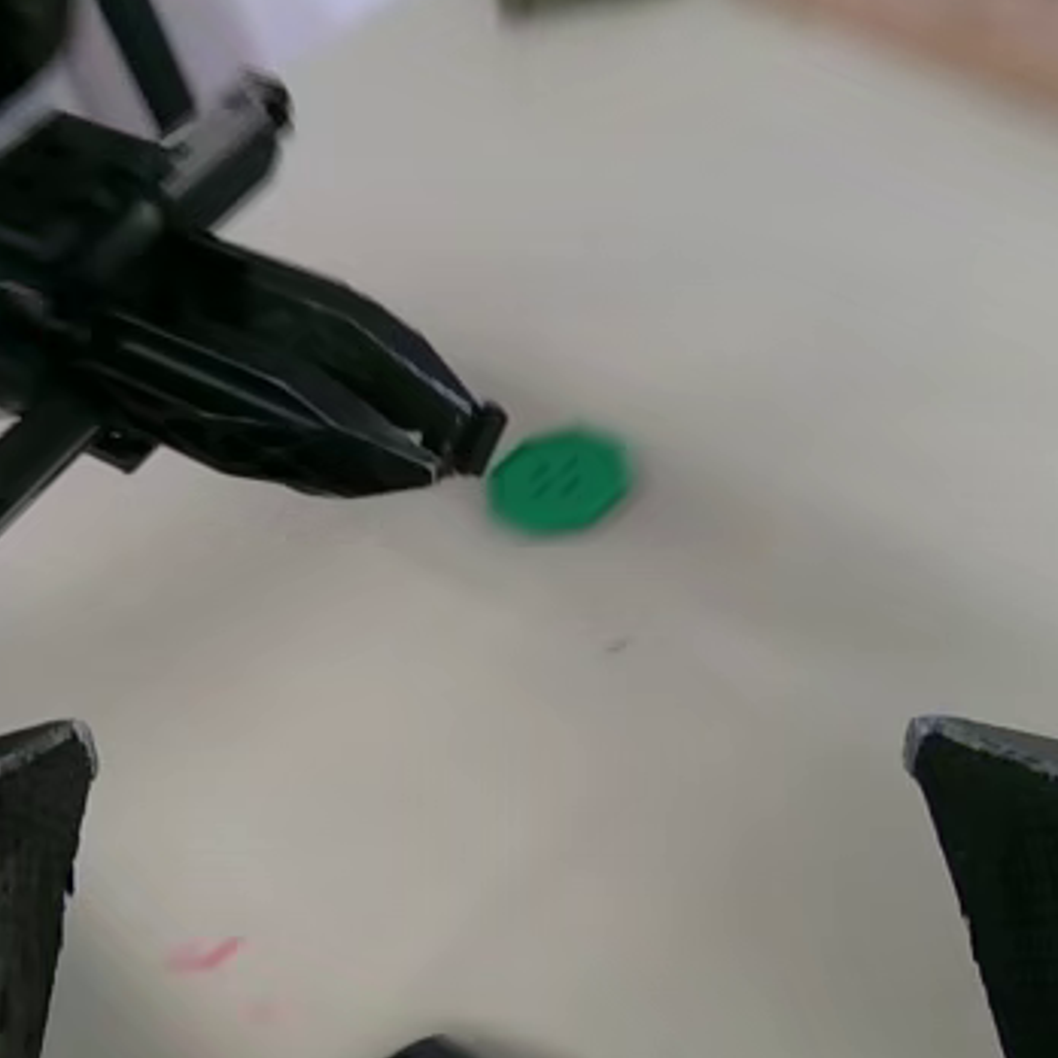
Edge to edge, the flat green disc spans 4.9 cm.
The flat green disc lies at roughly 38.2 cm from the camera.
